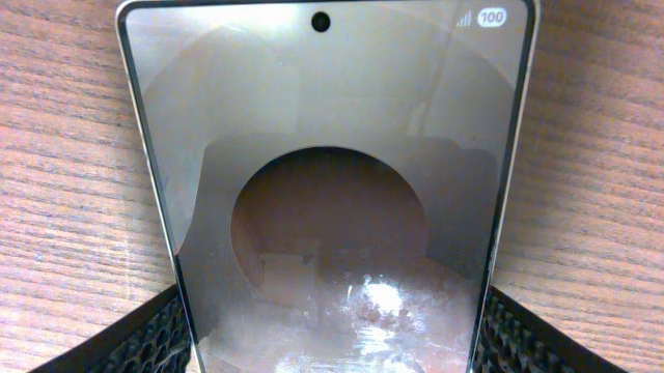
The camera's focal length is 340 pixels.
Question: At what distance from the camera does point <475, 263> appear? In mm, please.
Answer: Roughly 86 millimeters.

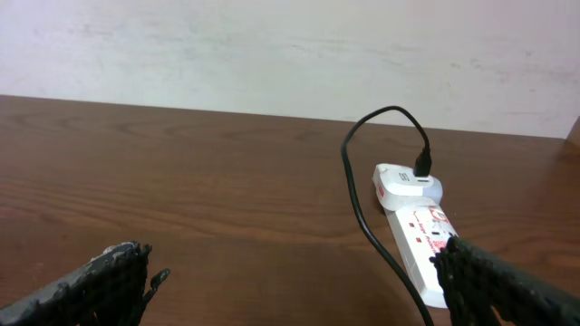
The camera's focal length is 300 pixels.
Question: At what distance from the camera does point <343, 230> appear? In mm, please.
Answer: Roughly 335 millimeters.

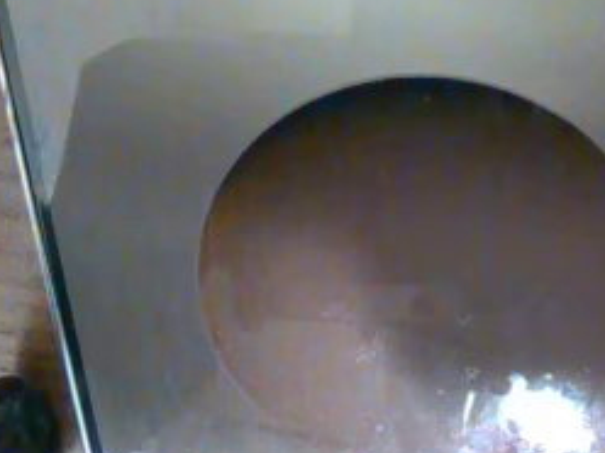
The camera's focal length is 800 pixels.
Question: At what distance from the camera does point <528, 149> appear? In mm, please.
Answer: Roughly 74 millimeters.

